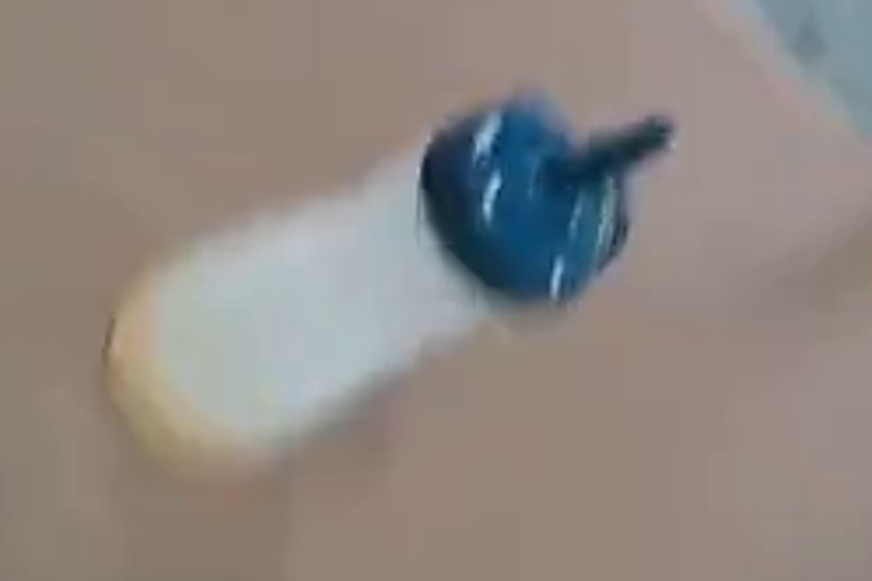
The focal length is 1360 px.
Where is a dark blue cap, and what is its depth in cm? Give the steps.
Position in the image: (523, 197)
Endpoints: (521, 304), (553, 110)
Span in pixels = √((553 - 521)² + (304 - 110)²) = 197 px
Actual span ≈ 5.2 cm
Depth = focal length × actual span / span in pixels = 1360 × 5.2 / 197 = 35.9 cm
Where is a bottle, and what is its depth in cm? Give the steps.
Position in the image: (281, 320)
Endpoints: (352, 187), (440, 350)
Span in pixels = √((440 - 352)² + (350 - 187)²) = 185 px
Actual span ≈ 5.1 cm
Depth = focal length × actual span / span in pixels = 1360 × 5.1 / 185 = 37.5 cm
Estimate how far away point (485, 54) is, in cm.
61.3
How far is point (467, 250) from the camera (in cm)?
33.3
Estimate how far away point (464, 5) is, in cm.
61.3
